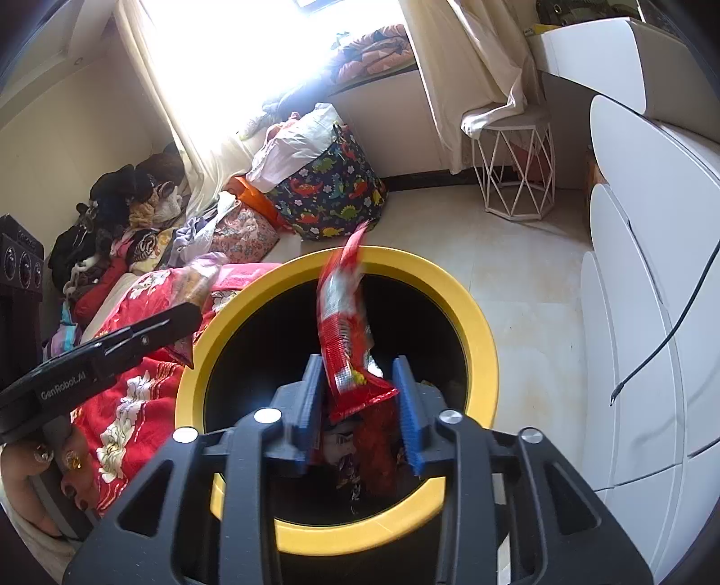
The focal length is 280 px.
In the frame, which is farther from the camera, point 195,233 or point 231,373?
point 195,233

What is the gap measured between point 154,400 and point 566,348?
869mm

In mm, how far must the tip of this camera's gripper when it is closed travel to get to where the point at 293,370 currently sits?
211

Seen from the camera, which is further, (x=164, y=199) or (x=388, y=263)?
(x=164, y=199)

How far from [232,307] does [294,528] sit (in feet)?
0.717

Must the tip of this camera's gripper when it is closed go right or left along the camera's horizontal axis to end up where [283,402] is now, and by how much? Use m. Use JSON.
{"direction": "left", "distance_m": 0.027}

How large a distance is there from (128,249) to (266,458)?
1962 millimetres

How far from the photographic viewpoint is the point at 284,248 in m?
1.530

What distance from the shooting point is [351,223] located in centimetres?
124.8

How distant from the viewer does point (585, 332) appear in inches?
20.89

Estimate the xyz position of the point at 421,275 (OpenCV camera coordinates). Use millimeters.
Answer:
(53, -18, 230)

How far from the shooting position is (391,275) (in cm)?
25.5

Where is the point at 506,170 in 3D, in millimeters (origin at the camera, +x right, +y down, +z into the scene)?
(709, -602, 1088)

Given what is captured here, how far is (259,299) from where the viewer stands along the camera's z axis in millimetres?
279

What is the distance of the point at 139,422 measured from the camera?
251 millimetres

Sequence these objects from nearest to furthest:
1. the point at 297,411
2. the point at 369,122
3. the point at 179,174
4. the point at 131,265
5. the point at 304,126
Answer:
1. the point at 297,411
2. the point at 304,126
3. the point at 369,122
4. the point at 131,265
5. the point at 179,174

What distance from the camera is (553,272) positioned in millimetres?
738

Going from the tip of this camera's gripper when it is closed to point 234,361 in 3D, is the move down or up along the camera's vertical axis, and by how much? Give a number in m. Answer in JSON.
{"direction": "down", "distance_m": 0.032}

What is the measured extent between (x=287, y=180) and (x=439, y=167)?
75.5cm

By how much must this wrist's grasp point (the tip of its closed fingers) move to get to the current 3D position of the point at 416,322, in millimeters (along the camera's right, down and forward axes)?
(54, -11, 129)

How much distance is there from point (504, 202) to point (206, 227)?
4.782ft

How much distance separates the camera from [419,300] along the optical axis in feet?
0.788

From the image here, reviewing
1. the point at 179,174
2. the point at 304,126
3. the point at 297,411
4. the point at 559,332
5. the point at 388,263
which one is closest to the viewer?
the point at 297,411

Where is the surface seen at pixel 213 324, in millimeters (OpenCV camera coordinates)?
(-150, 30, 258)

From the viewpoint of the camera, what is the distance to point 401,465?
0.931 ft

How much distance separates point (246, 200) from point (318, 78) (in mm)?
825

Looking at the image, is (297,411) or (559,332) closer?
(297,411)
